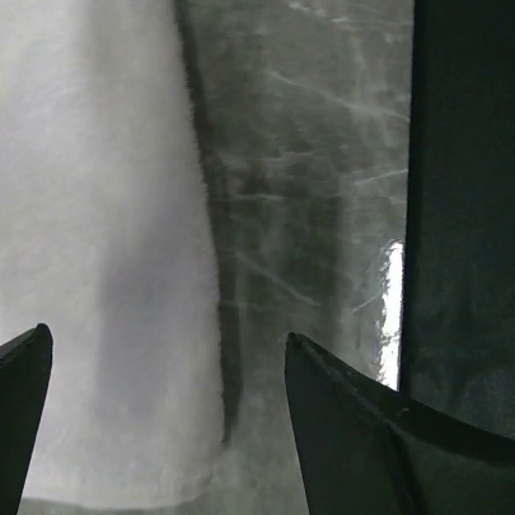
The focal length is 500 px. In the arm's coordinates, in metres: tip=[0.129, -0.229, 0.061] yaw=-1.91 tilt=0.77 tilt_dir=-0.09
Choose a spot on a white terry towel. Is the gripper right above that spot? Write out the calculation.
White terry towel: pixel (45, 79)
Spot straight below the gripper: (193, 318)
Error right in the image ≈ -0.053 m
Error up in the image ≈ 0.084 m
Image right, in the arm's axes = (cos(yaw), sin(yaw)) = (cos(-1.91), sin(-1.91)) = (-0.333, -0.943)
Image up, in the arm's axes = (-sin(yaw), cos(yaw)) = (0.943, -0.333)
Move = error right × image right + error up × image up = -0.053 × (-0.333, -0.943) + 0.084 × (0.943, -0.333) = (0.097, 0.022) m
New position = tip + move = (0.129, -0.229) + (0.097, 0.022) = (0.226, -0.207) m
Distance to move = √(0.097² + 0.022²) = 0.099 m
Lined up (within 0.02 m)? 0.099 ≥ 0.02, so no
